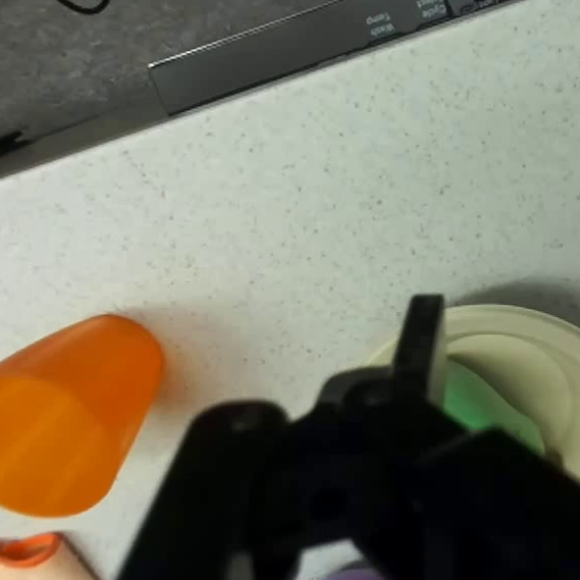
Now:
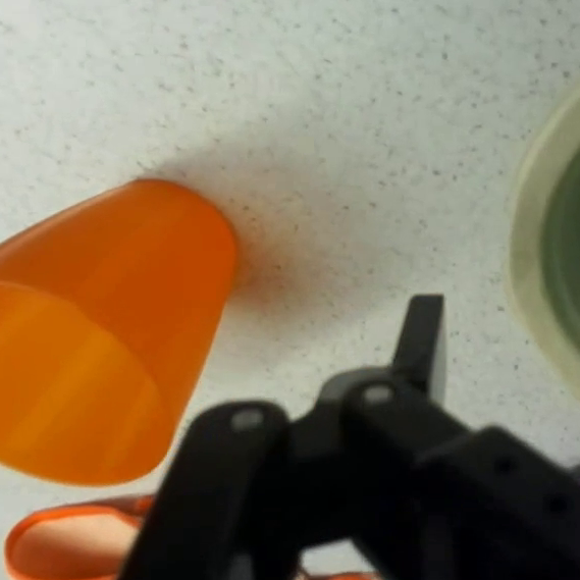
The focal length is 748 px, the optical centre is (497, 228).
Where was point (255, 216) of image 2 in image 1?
[181, 353]
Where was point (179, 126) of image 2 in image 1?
[151, 289]
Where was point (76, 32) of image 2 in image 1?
[106, 222]
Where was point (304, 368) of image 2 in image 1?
hidden
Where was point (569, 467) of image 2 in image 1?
[349, 562]
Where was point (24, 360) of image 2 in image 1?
[2, 422]
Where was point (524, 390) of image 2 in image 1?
hidden
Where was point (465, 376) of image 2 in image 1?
hidden
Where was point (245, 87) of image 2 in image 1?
[203, 277]
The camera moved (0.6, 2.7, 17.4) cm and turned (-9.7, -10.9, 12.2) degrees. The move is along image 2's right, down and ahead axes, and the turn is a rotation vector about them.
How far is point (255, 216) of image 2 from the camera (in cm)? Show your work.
Same point in image 1: (181, 353)
Lens distortion: small
With the camera's turn undone = (181, 353) rotated by (9.7, 10.9, -12.2) degrees = (359, 267)
Shift in x = 359 - 255 = 104 px
Pixels from centre = 359 - 497 = -138 px
Depth = (focal length * move right - pixels from centre * move ahead) / shift = (748 * 0.6 - (-138) * 17.4) / 104 = (448.8 - (-2401.2)) / 104 = 2850 / 104 = 27.4 cm
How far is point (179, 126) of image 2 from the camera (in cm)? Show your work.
Same point in image 1: (151, 289)
Lens distortion: small
With the camera's turn undone = (151, 289) rotated by (9.7, 10.9, -12.2) degrees = (318, 215)
Shift in x = 318 - 179 = 139 px
Pixels from centre = 318 - 497 = -179 px
Depth = (focal length * move right - pixels from centre * move ahead) / shift = (748 * 0.6 - (-179) * 17.4) / 139 = (448.8 - (-3114.6)) / 139 = 3563.4 / 139 = 25.6 cm
